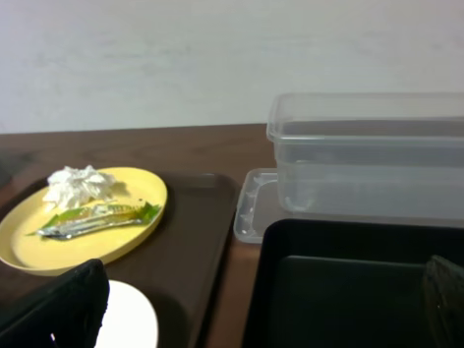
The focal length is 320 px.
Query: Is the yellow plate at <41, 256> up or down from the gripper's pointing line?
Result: Down.
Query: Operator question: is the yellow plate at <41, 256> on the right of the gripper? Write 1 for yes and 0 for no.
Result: 0
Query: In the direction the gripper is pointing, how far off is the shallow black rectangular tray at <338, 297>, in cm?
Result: 13.3 cm.
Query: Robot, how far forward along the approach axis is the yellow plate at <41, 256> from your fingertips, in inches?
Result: 7.5 in.
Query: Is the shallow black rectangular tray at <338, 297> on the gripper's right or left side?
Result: right
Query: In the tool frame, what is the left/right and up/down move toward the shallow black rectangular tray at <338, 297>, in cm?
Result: Right 6.9 cm, down 14.4 cm.
